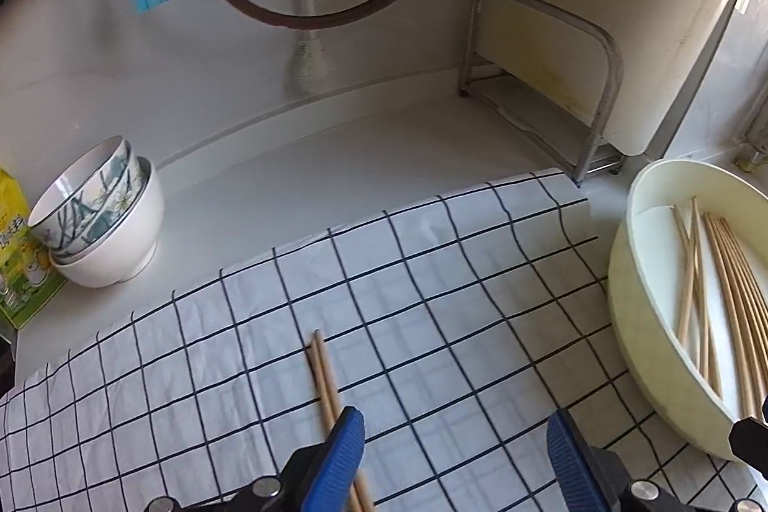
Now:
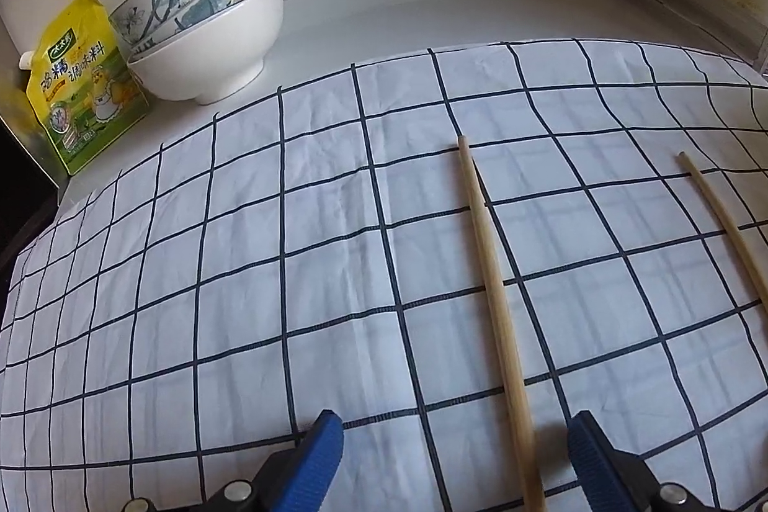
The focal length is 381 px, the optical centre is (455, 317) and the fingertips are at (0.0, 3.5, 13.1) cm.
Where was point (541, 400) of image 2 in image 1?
out of view
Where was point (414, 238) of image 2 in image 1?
[280, 429]
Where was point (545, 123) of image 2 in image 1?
[360, 312]
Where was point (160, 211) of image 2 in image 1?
[112, 398]
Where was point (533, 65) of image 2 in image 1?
[350, 255]
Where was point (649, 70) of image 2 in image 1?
[452, 229]
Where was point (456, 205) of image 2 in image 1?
[303, 400]
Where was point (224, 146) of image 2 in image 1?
[145, 346]
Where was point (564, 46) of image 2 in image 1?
[375, 227]
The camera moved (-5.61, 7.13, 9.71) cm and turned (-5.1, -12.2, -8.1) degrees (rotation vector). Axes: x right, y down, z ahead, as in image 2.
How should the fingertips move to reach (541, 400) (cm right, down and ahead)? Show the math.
Same point in image 1: out of view, so can't triangulate
Depth by eye: about 12.6 cm
Right of the camera = (x - centre x) * depth / focal length = (541 - 455) * 12.6 / 381 = 2.8 cm
Down from the camera = (y - centre y) * depth / focal length = (400 - 317) * 12.6 / 381 = 2.7 cm
From the fingertips = (right, down, depth) - fingertips = (2.8, 2.7, 12.6) - (0.0, 3.5, 13.1) = (2.8, -0.8, -0.5) cm
Is that point where the fingertips would close? maybe
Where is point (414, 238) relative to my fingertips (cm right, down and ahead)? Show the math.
Same point in image 1: (280, 429)
Lens distortion: too large to triangulate
Depth by eye: about 15.4 cm
Right of the camera = (x - centre x) * depth / focal length = (414 - 455) * 15.4 / 381 = -1.7 cm
Down from the camera = (y - centre y) * depth / focal length = (238 - 317) * 15.4 / 381 = -3.2 cm
From the fingertips = (right, down, depth) - fingertips = (-1.7, -3.2, 15.4) - (0.0, 3.5, 13.1) = (-1.7, -6.7, 2.3) cm
Is that point where the fingertips would close? no
